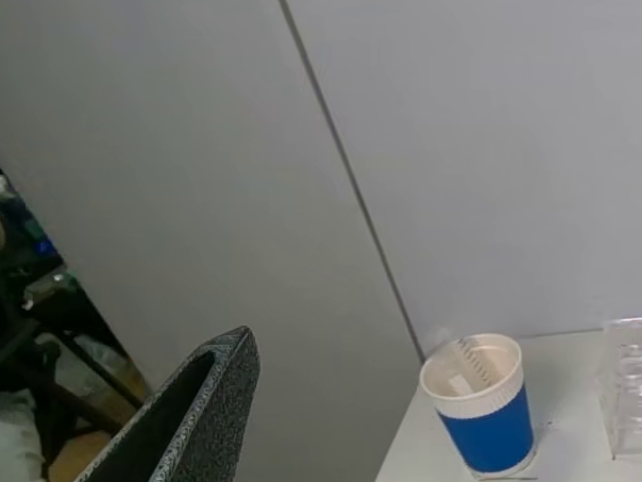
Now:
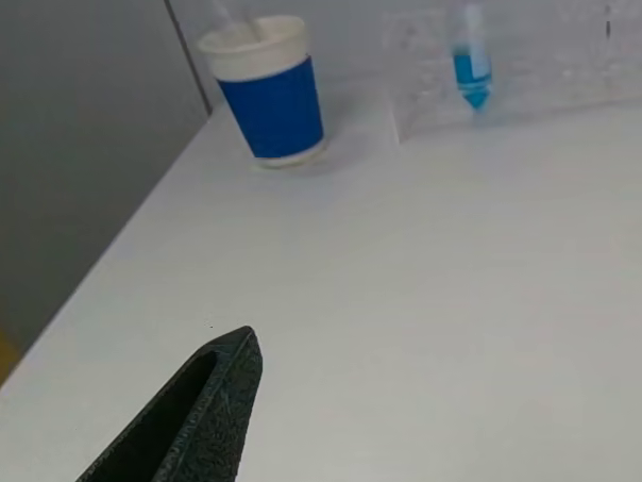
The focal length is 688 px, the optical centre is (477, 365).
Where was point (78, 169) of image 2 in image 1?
[307, 393]
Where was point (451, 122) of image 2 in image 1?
out of view
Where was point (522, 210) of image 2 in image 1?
out of view
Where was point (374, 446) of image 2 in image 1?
out of view
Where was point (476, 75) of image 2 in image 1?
out of view
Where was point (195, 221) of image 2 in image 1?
out of view
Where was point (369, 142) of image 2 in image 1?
[580, 461]
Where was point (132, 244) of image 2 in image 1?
out of view
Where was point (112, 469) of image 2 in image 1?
on the gripper
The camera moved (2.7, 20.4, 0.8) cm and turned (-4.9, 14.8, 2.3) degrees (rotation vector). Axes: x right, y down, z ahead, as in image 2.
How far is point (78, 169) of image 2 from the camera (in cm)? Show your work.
Match in image 1: (307, 393)
Lens distortion: small
Without the rotation = (307, 393) rotated by (4.9, -14.8, -2.3) degrees = (101, 345)
Shift in y = 345 - 169 = 176 px
Pixels from centre = 345 - 365 = -20 px
Depth = (focal length * move down - pixels from centre * move ahead) / shift = (688 * 20.4 - (-20) * 0.8) / 176 = (14035.2 - (-16)) / 176 = 14051.2 / 176 = 79.8 cm
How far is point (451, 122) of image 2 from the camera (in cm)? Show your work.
Match in image 1: out of view, so can't triangulate
Depth: about 54.6 cm
